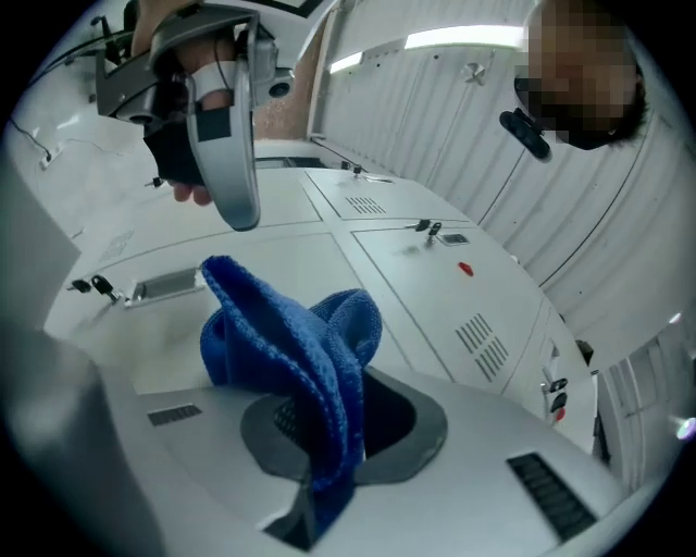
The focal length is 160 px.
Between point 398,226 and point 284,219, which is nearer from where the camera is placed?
point 284,219

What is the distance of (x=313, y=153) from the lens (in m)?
3.012

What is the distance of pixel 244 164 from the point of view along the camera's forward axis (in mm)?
73

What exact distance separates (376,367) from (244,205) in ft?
0.486

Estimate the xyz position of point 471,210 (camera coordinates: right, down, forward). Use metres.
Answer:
(1.171, -0.651, 1.299)

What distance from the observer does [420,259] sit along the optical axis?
0.731 ft

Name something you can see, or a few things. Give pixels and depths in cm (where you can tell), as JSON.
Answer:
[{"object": "cloth", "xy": [295, 349]}, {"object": "door", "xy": [284, 256], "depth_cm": 17.3}]

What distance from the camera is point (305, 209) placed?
0.248m

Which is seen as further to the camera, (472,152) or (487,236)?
(472,152)

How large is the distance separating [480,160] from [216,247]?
1.925 m

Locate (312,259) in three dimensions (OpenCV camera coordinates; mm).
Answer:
(-41, -21, 178)

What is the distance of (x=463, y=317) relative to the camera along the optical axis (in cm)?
16.9

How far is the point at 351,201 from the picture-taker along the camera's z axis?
300 millimetres

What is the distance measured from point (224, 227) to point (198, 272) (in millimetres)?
81

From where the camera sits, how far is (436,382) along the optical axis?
115 millimetres

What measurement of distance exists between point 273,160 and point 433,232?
3.810 metres

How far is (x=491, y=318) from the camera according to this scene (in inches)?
6.96

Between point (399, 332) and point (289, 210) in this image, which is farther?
point (289, 210)
